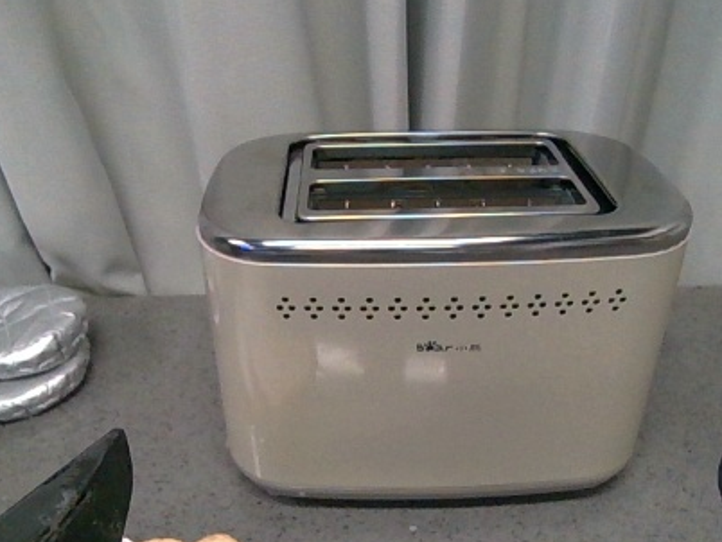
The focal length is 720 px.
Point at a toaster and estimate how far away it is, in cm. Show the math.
Position in the image: (437, 305)
Opposite edges: (211, 314), (667, 314)
Apparent size = 667 - 211 = 456 px
Real size: about 23.4 cm
Depth = focal length * real size / apparent size = 720 * 23.4 / 456 = 36.9 cm
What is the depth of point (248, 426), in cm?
39.7
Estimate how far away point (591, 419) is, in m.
0.39
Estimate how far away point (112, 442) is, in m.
0.09
